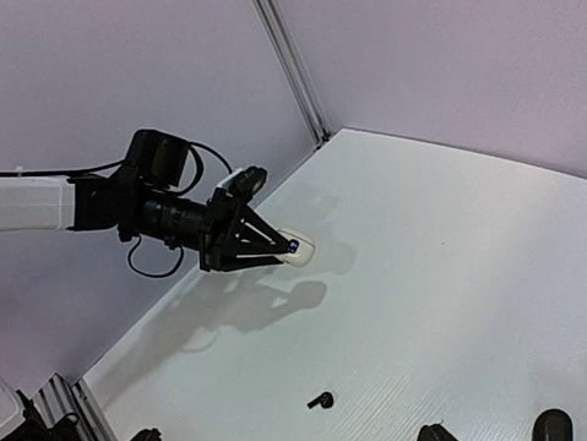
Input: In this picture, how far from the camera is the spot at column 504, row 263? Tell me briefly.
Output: Roughly 48.0cm.
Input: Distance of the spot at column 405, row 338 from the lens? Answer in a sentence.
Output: That's 46.1cm.
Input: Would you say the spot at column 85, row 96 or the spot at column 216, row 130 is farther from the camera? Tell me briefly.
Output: Farther: the spot at column 216, row 130
